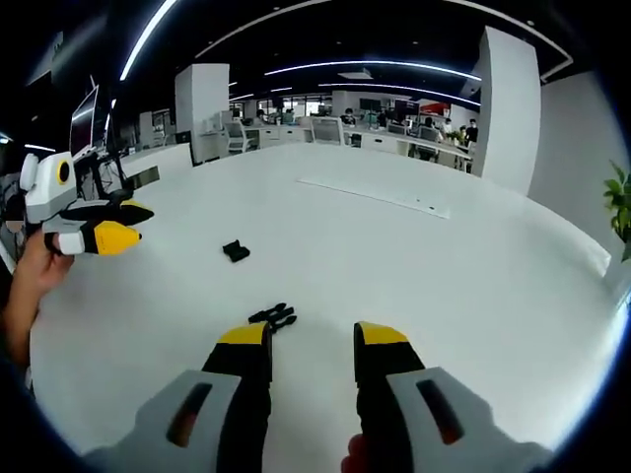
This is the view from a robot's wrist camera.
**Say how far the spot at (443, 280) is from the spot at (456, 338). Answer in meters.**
~0.068 m.

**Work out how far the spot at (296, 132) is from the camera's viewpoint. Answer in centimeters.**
~257.6 cm.

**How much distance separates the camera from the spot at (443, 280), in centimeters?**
~17.4 cm.

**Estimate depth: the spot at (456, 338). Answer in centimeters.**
~11.8 cm.

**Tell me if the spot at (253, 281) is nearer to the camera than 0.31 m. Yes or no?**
Yes.

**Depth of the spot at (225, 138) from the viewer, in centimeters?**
~326.4 cm.

